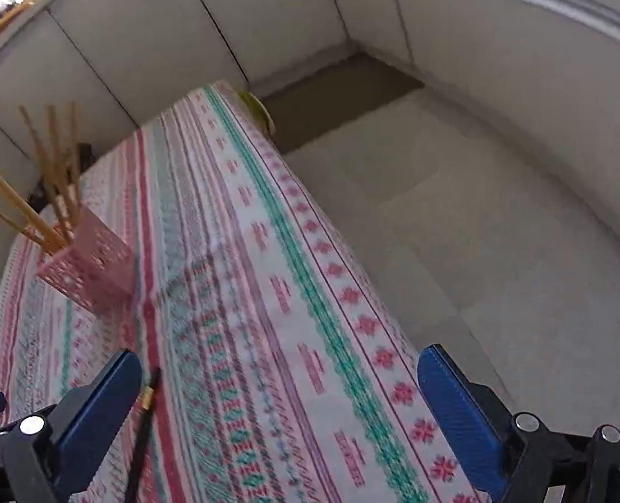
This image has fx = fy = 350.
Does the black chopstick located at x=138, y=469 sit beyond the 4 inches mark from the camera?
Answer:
yes
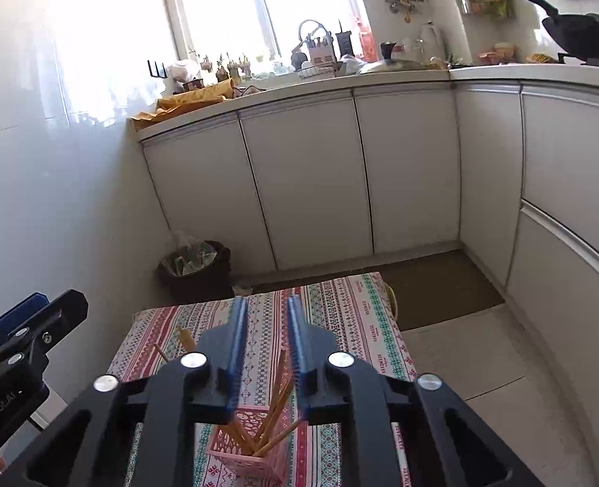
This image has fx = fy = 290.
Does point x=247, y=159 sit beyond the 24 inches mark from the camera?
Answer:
yes
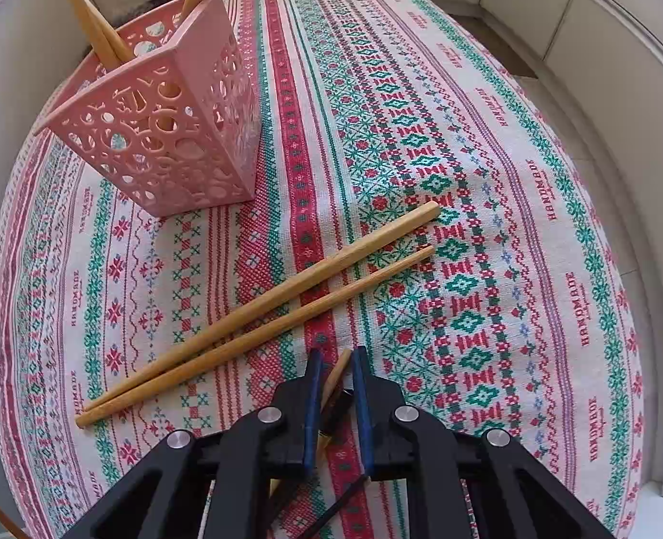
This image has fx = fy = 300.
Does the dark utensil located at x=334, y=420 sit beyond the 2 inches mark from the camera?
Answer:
yes
